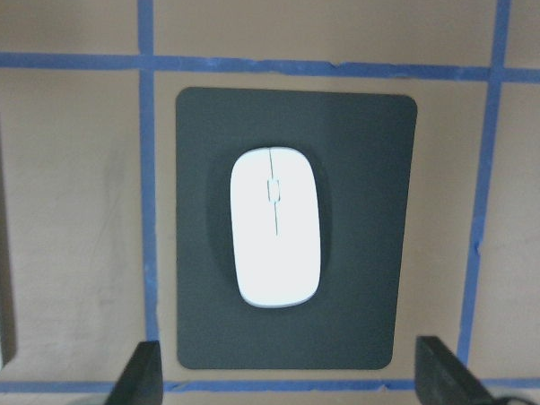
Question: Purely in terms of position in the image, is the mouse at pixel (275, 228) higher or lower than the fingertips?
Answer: Higher

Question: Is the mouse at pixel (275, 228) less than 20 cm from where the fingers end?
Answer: Yes

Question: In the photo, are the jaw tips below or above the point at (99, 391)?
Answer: Above

